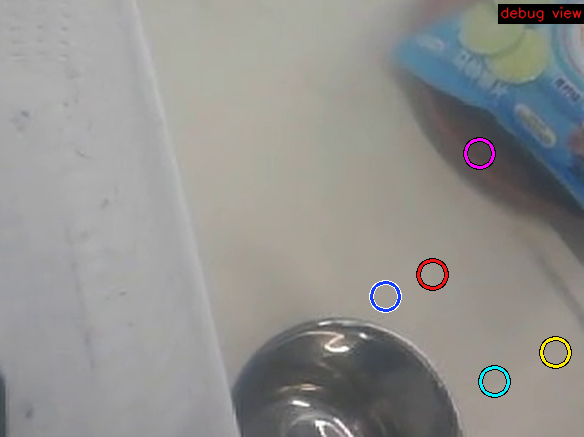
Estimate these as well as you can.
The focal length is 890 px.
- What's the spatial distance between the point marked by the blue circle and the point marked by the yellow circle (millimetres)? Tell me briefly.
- approx 69 mm
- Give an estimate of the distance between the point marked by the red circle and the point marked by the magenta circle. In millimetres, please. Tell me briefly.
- Looks like 55 mm.
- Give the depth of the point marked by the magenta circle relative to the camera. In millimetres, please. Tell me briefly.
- I'd estimate 357 mm.
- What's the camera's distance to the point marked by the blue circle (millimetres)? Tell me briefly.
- The camera is 334 mm from the point marked by the blue circle.
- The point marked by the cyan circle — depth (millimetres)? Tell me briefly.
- 330 mm.
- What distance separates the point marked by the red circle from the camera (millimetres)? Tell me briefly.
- About 342 mm.
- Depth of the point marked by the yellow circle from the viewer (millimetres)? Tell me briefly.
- 340 mm or so.
